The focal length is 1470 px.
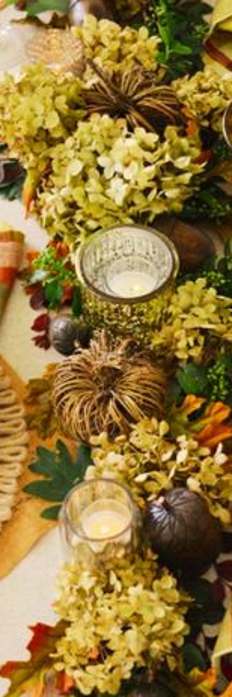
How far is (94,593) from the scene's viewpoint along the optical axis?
1.12 metres

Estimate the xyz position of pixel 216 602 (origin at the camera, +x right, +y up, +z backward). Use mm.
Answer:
(82, -207, -1209)

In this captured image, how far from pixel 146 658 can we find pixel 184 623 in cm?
4

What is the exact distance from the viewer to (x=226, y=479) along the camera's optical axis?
1209mm

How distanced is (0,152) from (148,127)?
221 millimetres

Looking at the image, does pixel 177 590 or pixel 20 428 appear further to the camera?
pixel 20 428

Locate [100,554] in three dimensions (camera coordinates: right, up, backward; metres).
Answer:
(-0.01, -0.16, -1.13)

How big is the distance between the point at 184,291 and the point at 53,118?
0.23 meters

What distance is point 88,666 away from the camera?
1.12m

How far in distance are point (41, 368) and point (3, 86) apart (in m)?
0.29

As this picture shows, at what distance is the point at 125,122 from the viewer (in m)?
1.43

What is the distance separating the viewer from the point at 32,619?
1221 mm

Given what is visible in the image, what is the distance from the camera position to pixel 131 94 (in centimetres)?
146

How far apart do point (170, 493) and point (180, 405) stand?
149mm

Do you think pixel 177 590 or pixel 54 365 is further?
pixel 54 365

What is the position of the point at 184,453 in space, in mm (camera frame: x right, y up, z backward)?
(56, -86, -1207)

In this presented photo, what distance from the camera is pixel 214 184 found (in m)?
1.53

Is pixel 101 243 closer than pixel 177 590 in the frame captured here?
No

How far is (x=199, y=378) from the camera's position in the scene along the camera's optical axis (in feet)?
4.34

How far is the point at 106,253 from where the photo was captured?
1359 mm

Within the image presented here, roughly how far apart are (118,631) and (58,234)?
1.53 ft
